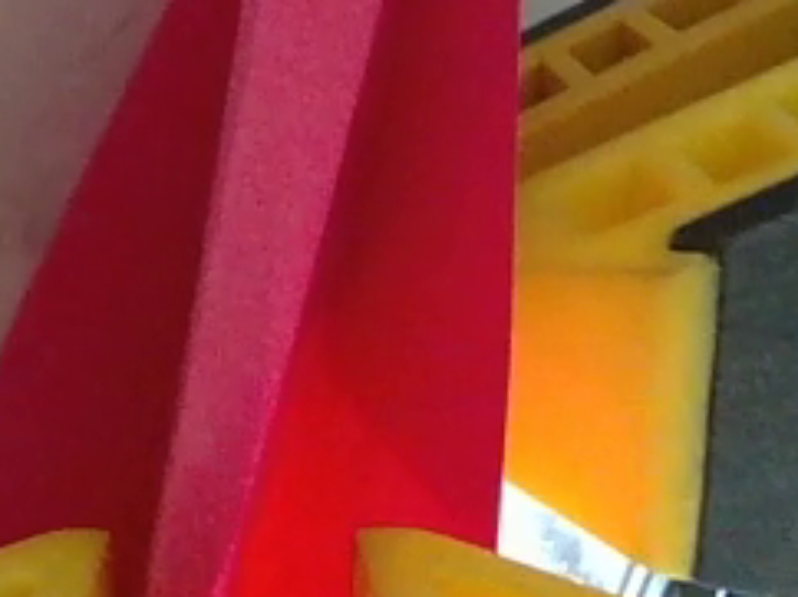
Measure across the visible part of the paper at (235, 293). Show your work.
True size ≈ 4.1 cm
Opposite edges: (60, 231), (501, 388)
Size in pixels = √((501 - 60)² + (388 - 231)²) = 468 px
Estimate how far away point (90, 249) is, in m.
0.106
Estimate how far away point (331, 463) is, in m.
0.116
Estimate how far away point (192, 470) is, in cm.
8.9
